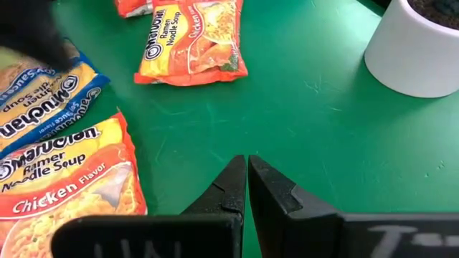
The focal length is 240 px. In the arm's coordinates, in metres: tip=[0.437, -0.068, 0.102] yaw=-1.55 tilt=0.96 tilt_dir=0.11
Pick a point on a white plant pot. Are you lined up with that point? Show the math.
White plant pot: at (420, 44)
Going straight down, the gripper lands at: (255, 219)
Offset right in the picture ≈ 0.152 m
Offset up in the picture ≈ 0.128 m
Picture right, in the arm's axes = (cos(yaw), sin(yaw)) = (cos(-1.55), sin(-1.55)) = (0.021, -1.000)
Picture up, in the arm's axes = (-sin(yaw), cos(yaw)) = (1.000, 0.021)
Move = offset right · picture right + offset up · picture up = 0.152 · (0.021, -1.000) + 0.128 · (1.000, 0.021) = (0.131, -0.149) m
Goal = tip + move = (0.437, -0.068) + (0.131, -0.149) = (0.568, -0.217) m
Distance to move = √(0.131² + (-0.149)²) = 0.198 m
Lined up (within 0.02 m)? 0.198 ≥ 0.02, so no
